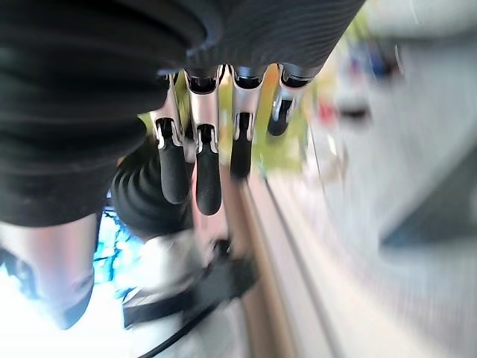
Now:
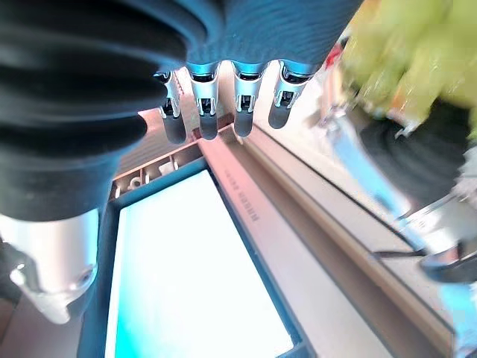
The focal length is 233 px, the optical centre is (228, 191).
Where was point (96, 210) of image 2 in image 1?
on the gripper
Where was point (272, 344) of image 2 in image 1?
hidden
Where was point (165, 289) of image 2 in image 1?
hidden
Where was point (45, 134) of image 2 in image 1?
on the gripper
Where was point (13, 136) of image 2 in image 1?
on the gripper
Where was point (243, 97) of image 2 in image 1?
moved
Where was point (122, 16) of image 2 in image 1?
on the gripper
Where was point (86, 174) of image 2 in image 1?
on the gripper
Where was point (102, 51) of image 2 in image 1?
on the gripper
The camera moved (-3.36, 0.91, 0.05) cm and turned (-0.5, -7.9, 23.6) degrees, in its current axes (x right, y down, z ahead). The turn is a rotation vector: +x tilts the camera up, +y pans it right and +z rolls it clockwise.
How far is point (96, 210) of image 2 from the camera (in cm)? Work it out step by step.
Same point in image 1: it moves with the camera, so can't triangulate
Depth: about 6.5 cm
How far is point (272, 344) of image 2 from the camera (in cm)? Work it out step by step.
Same point in image 1: hidden, so can't triangulate
Depth: about 107.6 cm
